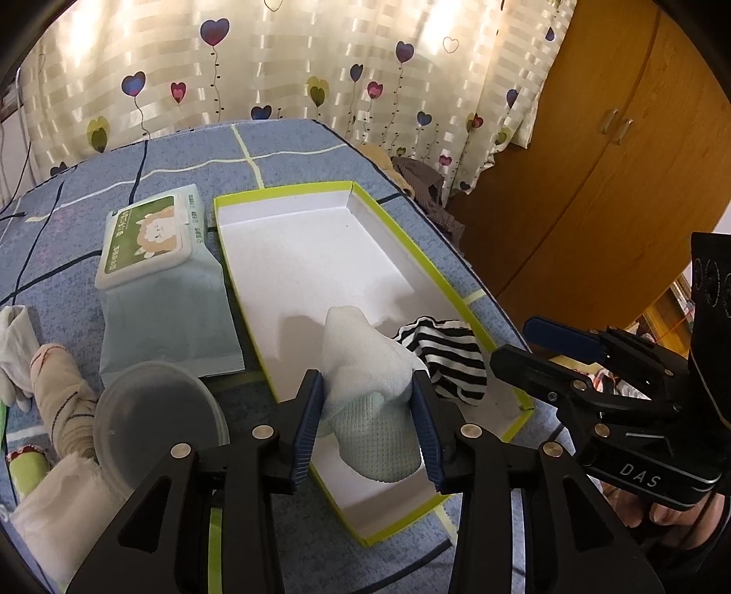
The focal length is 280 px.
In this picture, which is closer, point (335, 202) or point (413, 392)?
point (413, 392)

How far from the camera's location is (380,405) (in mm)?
104

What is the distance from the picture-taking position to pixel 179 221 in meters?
0.144

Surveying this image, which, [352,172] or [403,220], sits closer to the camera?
[403,220]

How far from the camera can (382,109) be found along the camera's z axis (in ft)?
2.052

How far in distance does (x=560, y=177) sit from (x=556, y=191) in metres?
0.050

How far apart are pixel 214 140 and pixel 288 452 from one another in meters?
0.475

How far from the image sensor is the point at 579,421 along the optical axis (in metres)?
0.078

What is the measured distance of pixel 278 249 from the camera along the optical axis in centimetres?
24.1

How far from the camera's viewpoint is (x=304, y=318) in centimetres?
20.7

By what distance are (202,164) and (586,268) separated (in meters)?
0.982

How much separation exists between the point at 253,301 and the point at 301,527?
160 mm

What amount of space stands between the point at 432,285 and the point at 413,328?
68 millimetres

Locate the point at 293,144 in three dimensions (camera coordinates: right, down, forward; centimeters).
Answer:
(-11.1, -25.9, 38.6)

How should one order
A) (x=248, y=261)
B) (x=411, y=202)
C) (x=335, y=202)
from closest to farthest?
(x=248, y=261) → (x=335, y=202) → (x=411, y=202)

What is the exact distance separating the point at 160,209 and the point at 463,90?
0.811m

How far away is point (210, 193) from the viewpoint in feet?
0.882

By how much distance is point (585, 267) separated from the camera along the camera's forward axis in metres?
0.664

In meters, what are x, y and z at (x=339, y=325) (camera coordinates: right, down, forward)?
(-0.011, 0.009, 0.128)

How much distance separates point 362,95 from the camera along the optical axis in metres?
0.543

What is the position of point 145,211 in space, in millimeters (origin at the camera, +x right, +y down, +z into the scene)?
(-152, -66, 144)

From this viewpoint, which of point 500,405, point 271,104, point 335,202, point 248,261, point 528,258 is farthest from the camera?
point 528,258

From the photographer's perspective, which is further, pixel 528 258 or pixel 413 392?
pixel 528 258
